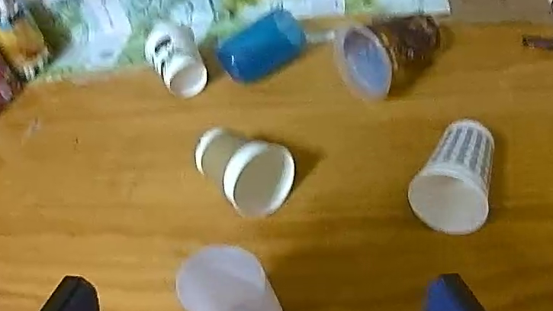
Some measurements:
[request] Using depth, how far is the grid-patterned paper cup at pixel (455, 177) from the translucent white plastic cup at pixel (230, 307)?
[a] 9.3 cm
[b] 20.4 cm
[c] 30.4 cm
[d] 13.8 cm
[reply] [b] 20.4 cm
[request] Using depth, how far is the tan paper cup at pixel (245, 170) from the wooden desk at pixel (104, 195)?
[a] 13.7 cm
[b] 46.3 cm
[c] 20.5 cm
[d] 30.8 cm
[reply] [c] 20.5 cm
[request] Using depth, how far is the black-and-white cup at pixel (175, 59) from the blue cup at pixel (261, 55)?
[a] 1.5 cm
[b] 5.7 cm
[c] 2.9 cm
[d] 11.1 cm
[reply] [d] 11.1 cm
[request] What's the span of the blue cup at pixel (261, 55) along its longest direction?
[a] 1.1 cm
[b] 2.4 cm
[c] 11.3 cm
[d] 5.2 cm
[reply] [c] 11.3 cm
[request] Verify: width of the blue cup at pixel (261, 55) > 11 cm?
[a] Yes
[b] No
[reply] [b] No
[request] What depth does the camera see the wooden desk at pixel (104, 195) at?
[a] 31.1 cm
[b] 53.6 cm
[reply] [b] 53.6 cm
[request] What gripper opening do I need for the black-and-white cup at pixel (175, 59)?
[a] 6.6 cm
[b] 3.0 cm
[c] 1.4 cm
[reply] [a] 6.6 cm
